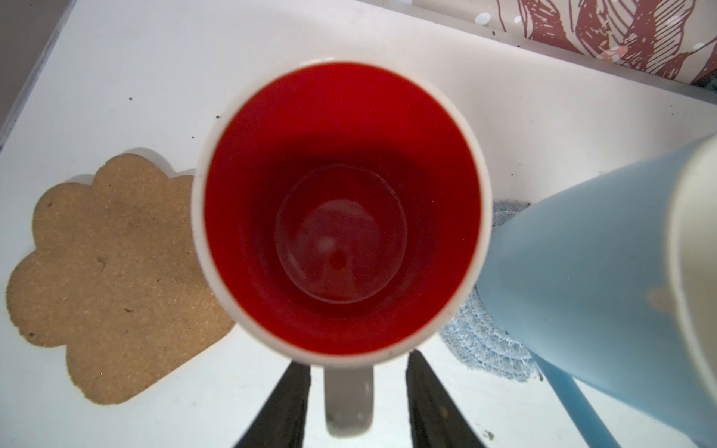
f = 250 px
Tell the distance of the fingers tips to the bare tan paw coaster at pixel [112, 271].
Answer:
Around 14.6 cm.
